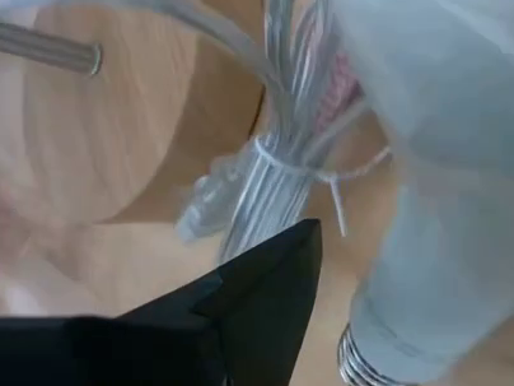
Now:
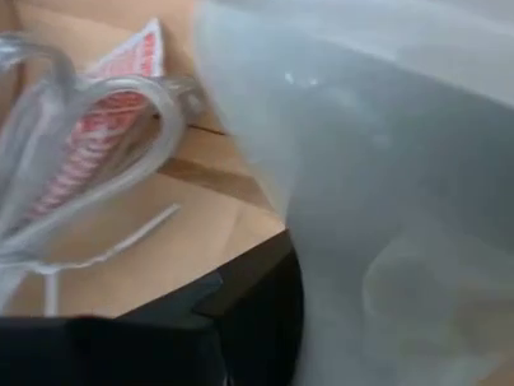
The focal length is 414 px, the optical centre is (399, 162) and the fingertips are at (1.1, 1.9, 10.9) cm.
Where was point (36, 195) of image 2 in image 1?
[318, 109]
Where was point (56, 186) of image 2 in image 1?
[330, 101]
